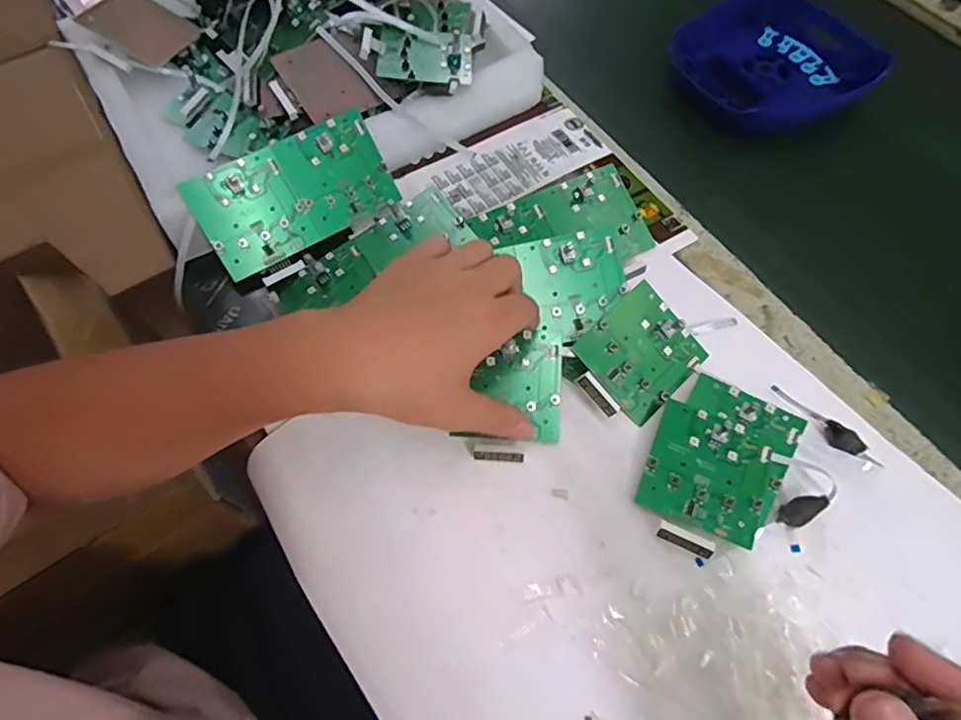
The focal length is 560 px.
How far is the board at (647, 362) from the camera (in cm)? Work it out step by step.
Opposite edges: (603, 390), (678, 318)
Actual size ≈ 7.4 cm
Apparent size = √((678 − 603)² + (390 − 318)²) = 104 px
Distance = focal length × actual size / apparent size = 560 × 7.4 / 104 = 39.8 cm
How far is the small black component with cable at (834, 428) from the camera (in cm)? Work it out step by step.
Opposite edges: (770, 389), (883, 467)
Actual size ≈ 9.6 cm
Apparent size = √((883 − 770)² + (467 − 389)²) = 137 px
Distance = focal length × actual size / apparent size = 560 × 9.6 / 137 = 39.2 cm
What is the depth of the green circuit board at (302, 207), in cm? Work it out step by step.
Opposite edges: (204, 235), (378, 149)
Actual size ≈ 15.4 cm
Apparent size = √((378 − 204)² + (235 − 149)²) = 194 px
Distance = focal length × actual size / apparent size = 560 × 15.4 / 194 = 44.5 cm
